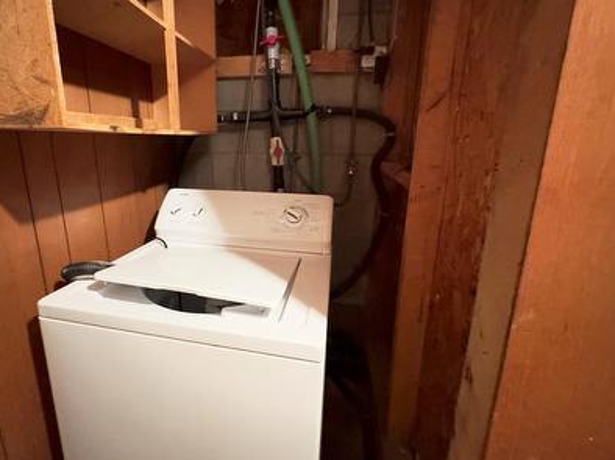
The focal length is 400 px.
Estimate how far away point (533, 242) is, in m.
0.69
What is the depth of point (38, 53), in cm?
85.5
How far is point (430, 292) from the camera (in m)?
1.29
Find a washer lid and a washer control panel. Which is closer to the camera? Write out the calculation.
Washer lid: pixel (208, 273), depth ≈ 121.2 cm
Washer control panel: pixel (247, 219), depth ≈ 153.3 cm
Compare the depths: 121.2 < 153.3
Closer: washer lid
